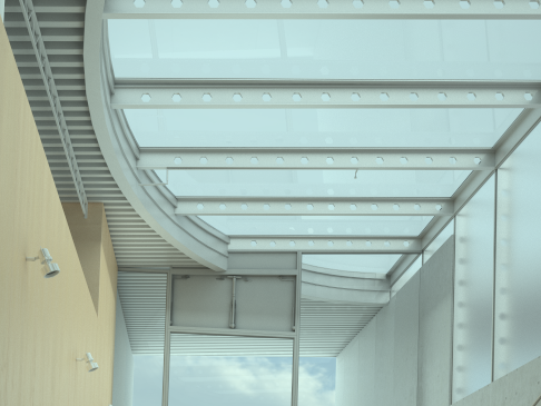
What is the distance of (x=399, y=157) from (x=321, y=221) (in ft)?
8.96

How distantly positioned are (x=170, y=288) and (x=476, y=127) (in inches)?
212

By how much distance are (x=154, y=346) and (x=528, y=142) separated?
6253mm

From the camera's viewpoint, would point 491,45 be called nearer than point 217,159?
Yes

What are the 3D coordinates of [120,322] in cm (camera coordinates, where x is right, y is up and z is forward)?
(-228, -175, 1454)

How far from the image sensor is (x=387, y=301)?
49.4ft

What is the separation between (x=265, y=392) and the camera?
14.4 m

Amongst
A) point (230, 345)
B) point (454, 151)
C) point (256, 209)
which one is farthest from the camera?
point (230, 345)

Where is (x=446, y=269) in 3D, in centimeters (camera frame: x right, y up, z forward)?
(248, -93, 1375)

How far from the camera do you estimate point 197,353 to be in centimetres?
1449

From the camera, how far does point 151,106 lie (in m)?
10.2

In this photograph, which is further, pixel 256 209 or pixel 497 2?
pixel 256 209

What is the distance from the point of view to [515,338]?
35.1 ft

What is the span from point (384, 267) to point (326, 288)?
0.98 m

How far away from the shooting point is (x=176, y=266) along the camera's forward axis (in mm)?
14901

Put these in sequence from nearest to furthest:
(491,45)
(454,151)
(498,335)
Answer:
(491,45) → (498,335) → (454,151)

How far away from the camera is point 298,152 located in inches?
473

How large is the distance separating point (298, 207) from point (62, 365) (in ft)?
19.8

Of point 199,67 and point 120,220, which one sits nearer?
point 199,67

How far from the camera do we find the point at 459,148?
12154 mm

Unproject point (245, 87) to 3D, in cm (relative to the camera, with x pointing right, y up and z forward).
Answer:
(-26, 109, 1033)

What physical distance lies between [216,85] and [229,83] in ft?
0.44

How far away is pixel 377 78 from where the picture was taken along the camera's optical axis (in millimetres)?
10380
